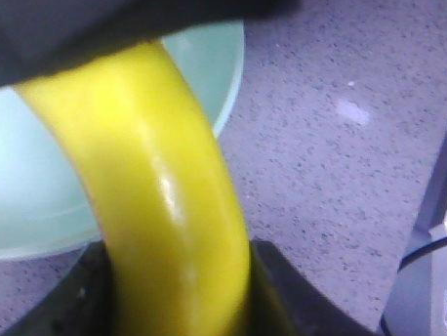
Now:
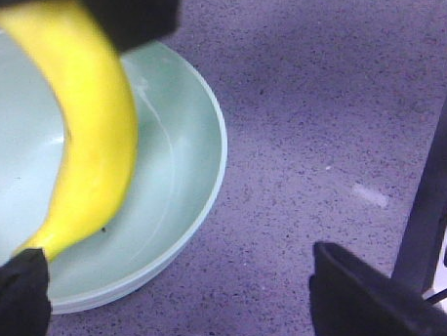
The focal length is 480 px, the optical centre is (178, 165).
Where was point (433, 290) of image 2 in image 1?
[445, 229]
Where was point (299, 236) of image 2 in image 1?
[312, 165]
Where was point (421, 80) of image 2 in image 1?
out of view
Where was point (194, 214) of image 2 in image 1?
hidden
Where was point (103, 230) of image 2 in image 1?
hidden
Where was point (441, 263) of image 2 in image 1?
out of view
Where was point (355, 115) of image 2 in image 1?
[387, 20]
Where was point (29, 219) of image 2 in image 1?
out of view
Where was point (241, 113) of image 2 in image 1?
hidden
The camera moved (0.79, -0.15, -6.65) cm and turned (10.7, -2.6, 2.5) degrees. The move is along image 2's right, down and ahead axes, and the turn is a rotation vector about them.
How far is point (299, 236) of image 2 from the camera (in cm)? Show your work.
Match in image 1: (312, 165)
Lens distortion: small
With the camera's turn undone = (312, 165) rotated by (-10.7, 2.6, -2.5) degrees = (340, 250)
Parallax in x = 340 - 299 = 41 px
Pixels from centre = 340 - 178 = 162 px
Depth = (focal length · move right - pixels from centre · move ahead) / parallax = (480 · 0.79 - 162 · (-6.65)) / 41 = (379.2 - (-1077.3)) / 41 = 1456.5 / 41 = 35.5 cm
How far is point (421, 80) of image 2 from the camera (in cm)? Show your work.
Match in image 1: out of view, so can't triangulate
Depth ≈ 45.1 cm
